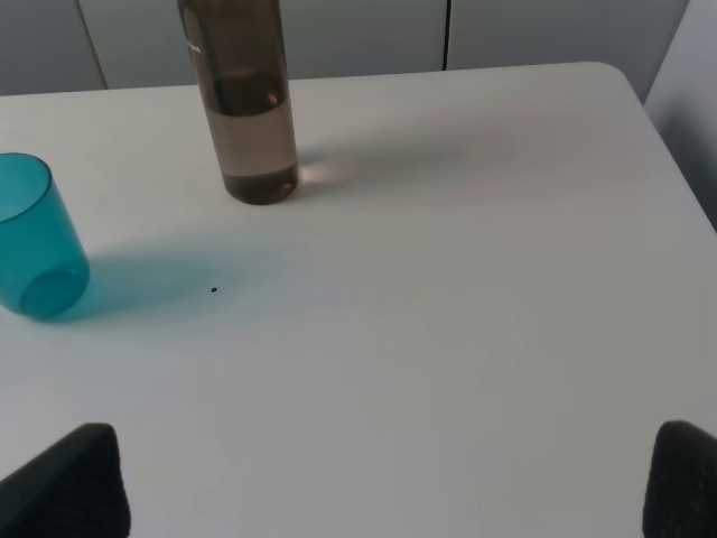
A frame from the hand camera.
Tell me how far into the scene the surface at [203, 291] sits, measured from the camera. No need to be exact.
about 0.46 m
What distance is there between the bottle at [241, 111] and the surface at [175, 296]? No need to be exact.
about 0.13 m
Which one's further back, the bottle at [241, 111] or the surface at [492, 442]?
the bottle at [241, 111]
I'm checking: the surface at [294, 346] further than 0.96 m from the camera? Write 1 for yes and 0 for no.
0
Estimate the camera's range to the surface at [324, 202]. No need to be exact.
about 0.53 m
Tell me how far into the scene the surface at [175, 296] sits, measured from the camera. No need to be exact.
about 0.46 m
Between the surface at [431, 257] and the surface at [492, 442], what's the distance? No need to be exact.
about 0.15 m
